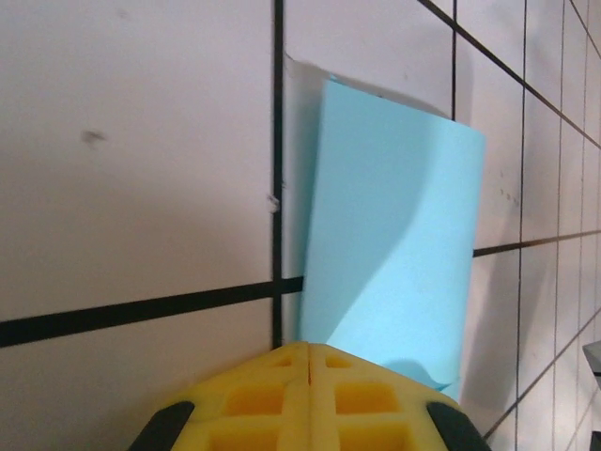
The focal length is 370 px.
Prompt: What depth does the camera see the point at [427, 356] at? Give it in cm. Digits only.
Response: 13.7

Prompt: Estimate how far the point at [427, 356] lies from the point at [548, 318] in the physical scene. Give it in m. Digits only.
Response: 0.209

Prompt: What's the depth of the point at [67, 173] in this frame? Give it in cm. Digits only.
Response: 6.1

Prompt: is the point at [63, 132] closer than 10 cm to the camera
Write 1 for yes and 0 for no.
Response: 1

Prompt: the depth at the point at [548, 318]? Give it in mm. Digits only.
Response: 285

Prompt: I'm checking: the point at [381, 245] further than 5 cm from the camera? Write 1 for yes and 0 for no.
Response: 1

